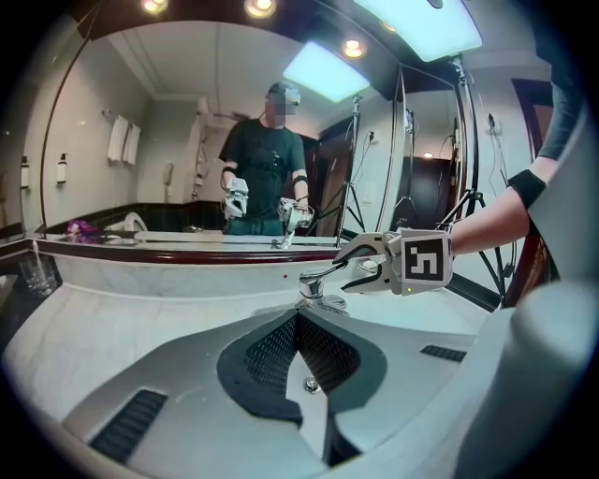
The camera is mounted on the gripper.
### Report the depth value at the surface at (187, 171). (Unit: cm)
126.4 centimetres

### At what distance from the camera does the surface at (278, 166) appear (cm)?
84.8 centimetres

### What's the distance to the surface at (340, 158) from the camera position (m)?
1.614 metres

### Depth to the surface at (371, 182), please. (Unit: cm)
95.8 centimetres

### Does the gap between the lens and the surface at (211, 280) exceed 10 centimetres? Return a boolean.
true

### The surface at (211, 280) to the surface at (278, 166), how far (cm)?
78.5 centimetres

